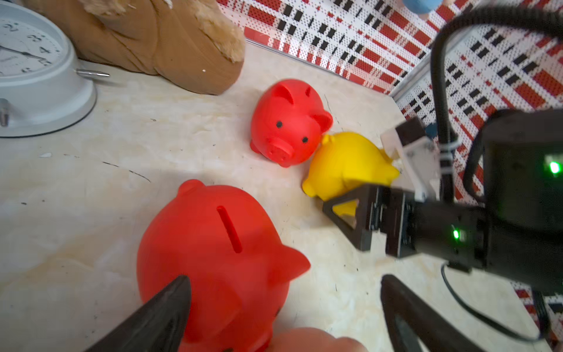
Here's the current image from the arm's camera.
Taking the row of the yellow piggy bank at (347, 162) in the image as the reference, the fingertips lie below it.
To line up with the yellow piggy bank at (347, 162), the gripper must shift right.
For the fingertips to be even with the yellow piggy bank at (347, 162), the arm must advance 0.180m.
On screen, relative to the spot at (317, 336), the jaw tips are higher.
